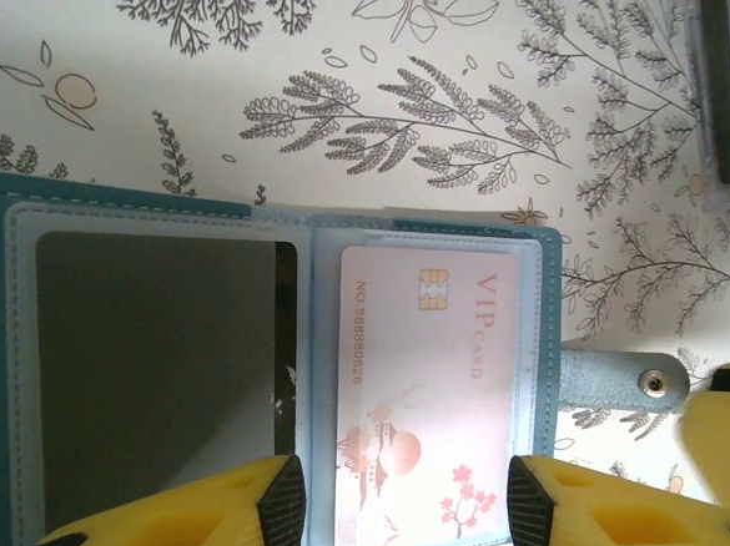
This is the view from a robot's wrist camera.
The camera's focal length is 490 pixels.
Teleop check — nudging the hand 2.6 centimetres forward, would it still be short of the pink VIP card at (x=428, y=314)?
yes

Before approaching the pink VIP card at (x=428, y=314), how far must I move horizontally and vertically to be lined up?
right by 0.6 centimetres, up by 0.9 centimetres

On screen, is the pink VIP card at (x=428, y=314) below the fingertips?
no

